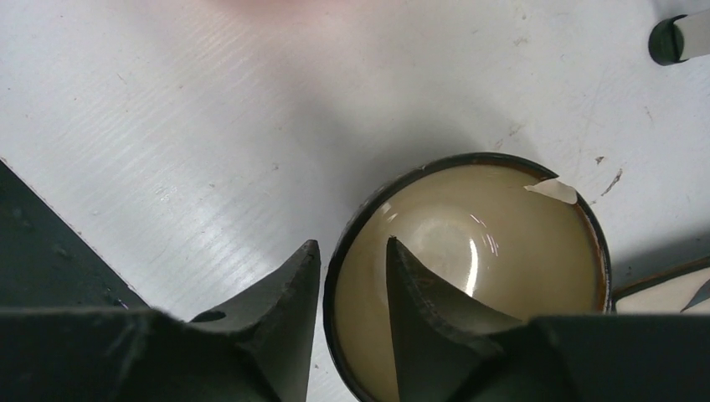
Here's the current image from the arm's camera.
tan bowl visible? yes
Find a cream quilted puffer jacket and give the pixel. can't see any cream quilted puffer jacket
